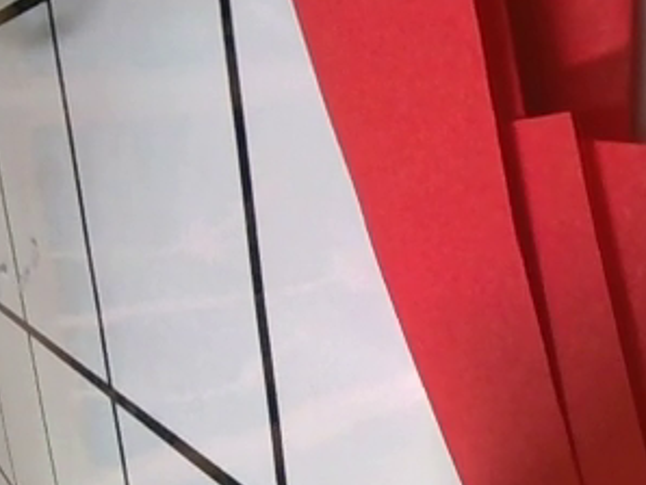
Of the two, the surface at 369,252 and the surface at 482,267, the farther is the surface at 369,252.
Depth-wise, of the surface at 564,403 and the surface at 352,442, the nearer is the surface at 564,403.
The actual distance between the surface at 352,442 and the surface at 582,146 is close to 7 centimeters.
